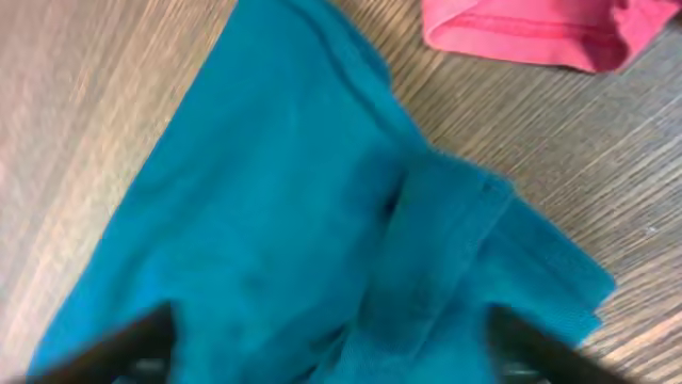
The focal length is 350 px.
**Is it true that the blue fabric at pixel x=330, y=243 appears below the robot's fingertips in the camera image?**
no

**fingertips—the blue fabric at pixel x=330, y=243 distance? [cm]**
6.4 cm

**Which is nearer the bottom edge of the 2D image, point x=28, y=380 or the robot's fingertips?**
point x=28, y=380

